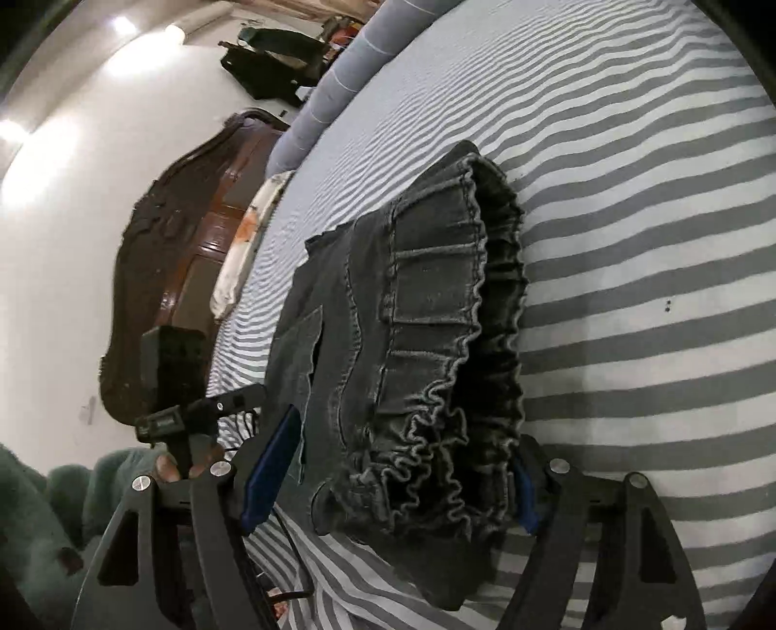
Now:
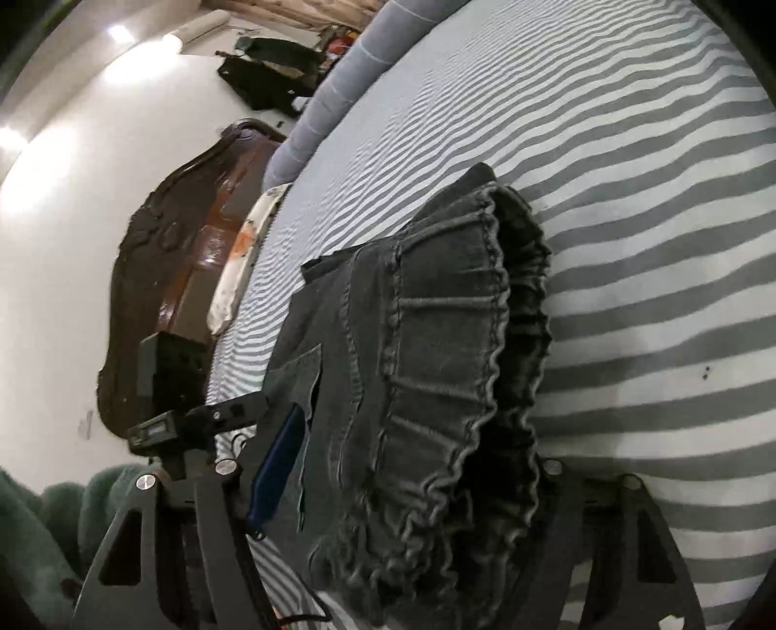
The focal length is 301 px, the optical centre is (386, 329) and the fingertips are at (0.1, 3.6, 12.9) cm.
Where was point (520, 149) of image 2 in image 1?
[503, 130]
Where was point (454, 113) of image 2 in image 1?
[448, 100]
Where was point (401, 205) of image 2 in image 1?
[399, 183]
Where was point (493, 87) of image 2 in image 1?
[484, 77]
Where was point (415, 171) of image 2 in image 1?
[411, 153]
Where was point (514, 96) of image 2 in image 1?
[501, 84]
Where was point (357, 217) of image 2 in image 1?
[358, 197]
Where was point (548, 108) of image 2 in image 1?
[530, 93]
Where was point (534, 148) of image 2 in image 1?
[516, 129]
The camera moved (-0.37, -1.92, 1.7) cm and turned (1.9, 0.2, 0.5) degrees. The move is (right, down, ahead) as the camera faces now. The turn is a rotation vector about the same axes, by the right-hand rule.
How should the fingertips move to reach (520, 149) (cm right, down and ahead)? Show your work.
Match in image 1: (503, 130)
Lens distortion: large, but it mostly cancels out here
Without the rotation = (503, 130) rotated by (-1.9, -0.2, -0.5) degrees = (498, 143)
Parallax in x = 498 - 520 = -22 px
Pixels from centre = 498 - 386 = 112 px
Depth = (focal length * move right - pixels from centre * move ahead) / parallax = (301 * (-0.37) - 112 * 1.7) / (-22) = (-111.37 - 190.4) / (-22) = -301.77 / (-22) = 13.7 cm
Right of the camera ~ 7.7 cm
Down from the camera ~ -10.3 cm
Offset = (right, down, depth) - fingertips = (7.7, -10.3, 13.7) - (0.1, 3.6, 12.9) = (7.6, -13.9, 0.8) cm
Between the fingers? no
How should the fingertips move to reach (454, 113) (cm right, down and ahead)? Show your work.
Match in image 1: (448, 100)
Lens distortion: large, but it mostly cancels out here
Without the rotation = (448, 100) rotated by (-1.9, -0.2, -0.5) degrees = (444, 115)
Parallax in x = 444 - 454 = -10 px
Pixels from centre = 444 - 386 = 58 px
Depth = (focal length * move right - pixels from centre * move ahead) / parallax = (301 * (-0.37) - 58 * 1.7) / (-10) = (-111.37 - 98.6) / (-10) = -209.97 / (-10) = 21.0 cm
Right of the camera ~ 6.0 cm
Down from the camera ~ -19.1 cm
Offset = (right, down, depth) - fingertips = (6.0, -19.1, 21.0) - (0.1, 3.6, 12.9) = (5.9, -22.7, 8.1) cm
Between the fingers? no
